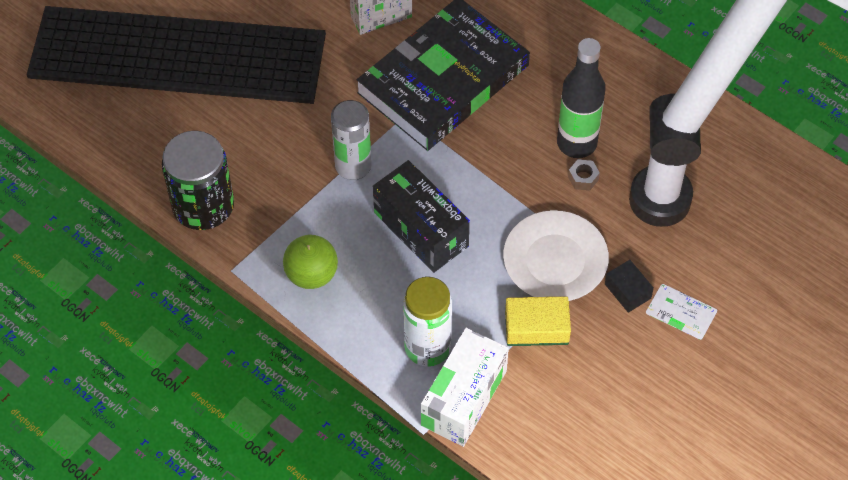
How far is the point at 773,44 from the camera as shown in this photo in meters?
3.630

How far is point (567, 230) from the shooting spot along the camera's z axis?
2.514 m

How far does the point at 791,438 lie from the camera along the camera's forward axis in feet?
7.750

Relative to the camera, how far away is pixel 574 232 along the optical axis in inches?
98.90

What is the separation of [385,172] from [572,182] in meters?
0.271

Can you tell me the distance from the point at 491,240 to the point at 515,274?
0.072m

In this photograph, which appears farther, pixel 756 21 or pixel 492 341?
pixel 492 341

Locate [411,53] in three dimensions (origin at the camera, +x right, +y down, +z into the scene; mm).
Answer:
(-19, -278, 2640)

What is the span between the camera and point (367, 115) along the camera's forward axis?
8.090 ft

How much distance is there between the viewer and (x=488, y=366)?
7.660ft

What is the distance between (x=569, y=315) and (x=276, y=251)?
42.7 centimetres

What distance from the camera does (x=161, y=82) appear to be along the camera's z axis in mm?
2641

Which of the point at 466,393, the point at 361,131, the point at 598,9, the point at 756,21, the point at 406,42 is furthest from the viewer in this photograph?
the point at 598,9

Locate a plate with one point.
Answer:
(556, 255)

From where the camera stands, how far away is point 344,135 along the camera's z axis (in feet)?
8.088

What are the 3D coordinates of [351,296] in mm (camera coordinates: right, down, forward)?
(-101, 79, 2471)

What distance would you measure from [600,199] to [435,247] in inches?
10.87

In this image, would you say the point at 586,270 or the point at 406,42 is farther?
the point at 406,42
